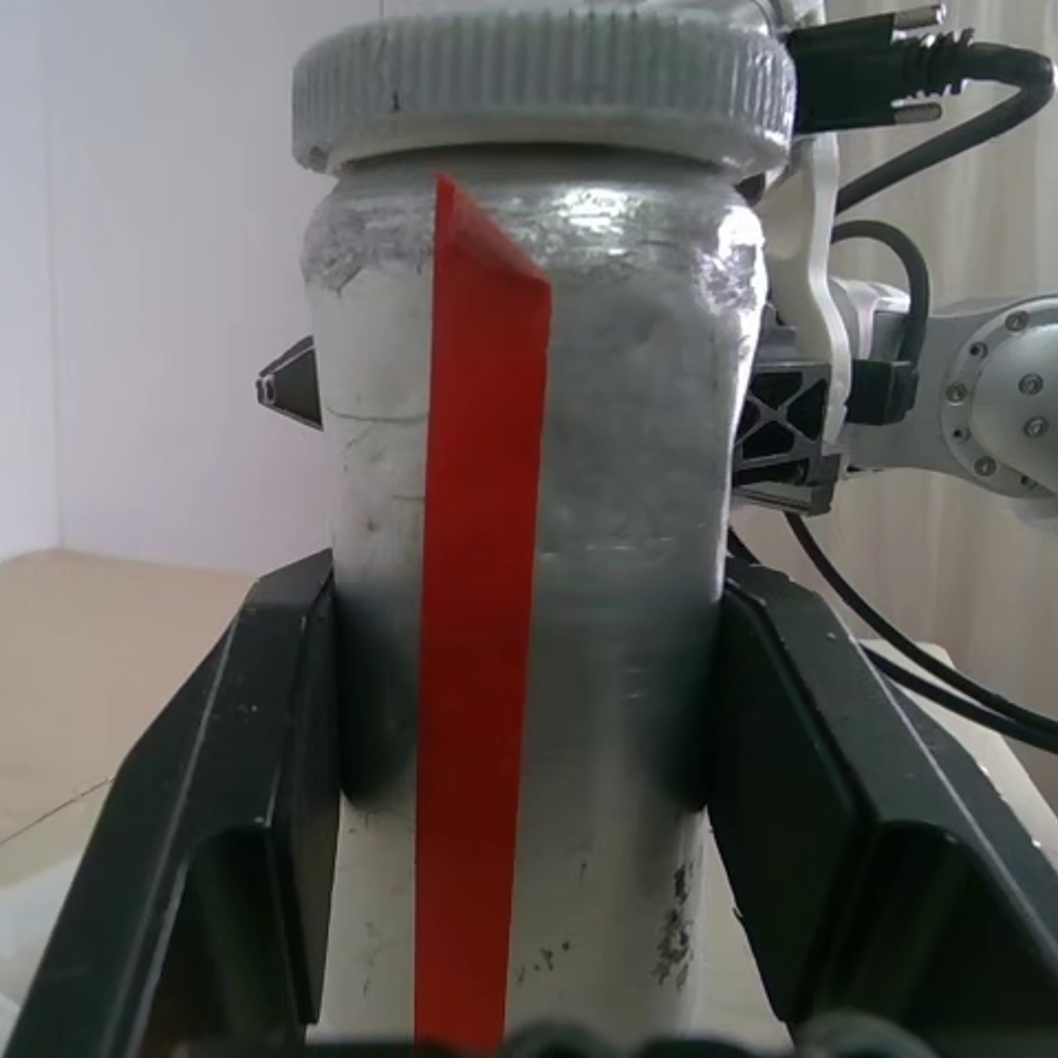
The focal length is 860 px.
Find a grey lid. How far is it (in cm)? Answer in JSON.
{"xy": [653, 78], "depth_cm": 6.5}
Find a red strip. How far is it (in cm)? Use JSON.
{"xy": [492, 292], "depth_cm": 6.6}
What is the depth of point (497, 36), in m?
0.065
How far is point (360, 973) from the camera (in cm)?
9.0
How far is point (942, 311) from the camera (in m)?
0.261
